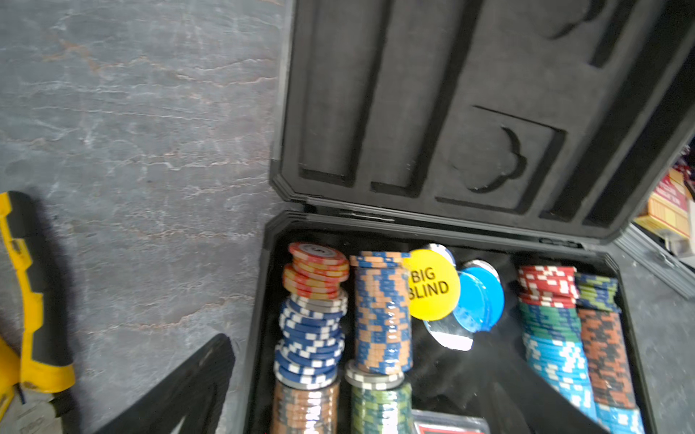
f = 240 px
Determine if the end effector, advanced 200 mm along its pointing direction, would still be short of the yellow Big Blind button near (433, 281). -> no
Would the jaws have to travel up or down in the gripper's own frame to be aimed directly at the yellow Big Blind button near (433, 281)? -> down
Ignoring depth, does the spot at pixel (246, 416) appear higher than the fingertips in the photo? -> no
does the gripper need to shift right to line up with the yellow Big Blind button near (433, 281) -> yes
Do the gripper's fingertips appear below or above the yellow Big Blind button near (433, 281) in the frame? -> below
